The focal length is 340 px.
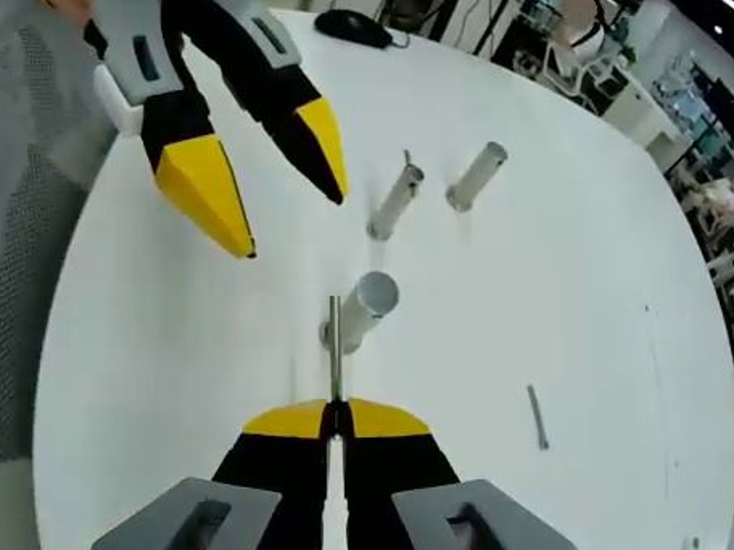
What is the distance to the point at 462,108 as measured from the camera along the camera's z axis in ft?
1.244

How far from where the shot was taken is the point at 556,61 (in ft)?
5.375

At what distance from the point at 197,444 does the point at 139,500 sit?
50mm

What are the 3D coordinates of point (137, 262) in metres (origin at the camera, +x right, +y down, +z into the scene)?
(-0.139, -0.005, 0.174)

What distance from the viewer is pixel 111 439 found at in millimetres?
126

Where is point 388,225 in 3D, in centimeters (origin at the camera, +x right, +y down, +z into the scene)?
(1.5, -3.3, 22.7)

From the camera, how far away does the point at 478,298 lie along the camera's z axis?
24.6 centimetres

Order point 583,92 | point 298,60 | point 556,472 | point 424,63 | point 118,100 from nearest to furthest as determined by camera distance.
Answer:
1. point 118,100
2. point 298,60
3. point 556,472
4. point 424,63
5. point 583,92

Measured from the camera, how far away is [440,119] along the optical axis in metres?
0.346

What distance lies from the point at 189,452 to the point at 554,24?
2.438 meters

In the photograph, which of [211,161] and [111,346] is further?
[111,346]

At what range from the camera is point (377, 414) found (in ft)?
0.328

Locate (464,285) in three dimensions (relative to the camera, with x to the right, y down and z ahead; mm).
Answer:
(72, 8, 247)

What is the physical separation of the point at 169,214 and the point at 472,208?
24.4cm

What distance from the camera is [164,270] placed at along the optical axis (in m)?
0.179

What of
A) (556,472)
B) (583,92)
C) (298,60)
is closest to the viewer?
(298,60)

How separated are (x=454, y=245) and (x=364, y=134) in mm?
129

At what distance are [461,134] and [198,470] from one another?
0.380 metres

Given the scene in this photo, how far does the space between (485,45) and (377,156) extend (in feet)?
6.773

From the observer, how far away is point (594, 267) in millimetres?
322

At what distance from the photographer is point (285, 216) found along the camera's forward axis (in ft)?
0.737

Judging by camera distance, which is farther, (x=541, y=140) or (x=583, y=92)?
(x=583, y=92)

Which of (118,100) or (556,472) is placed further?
(556,472)
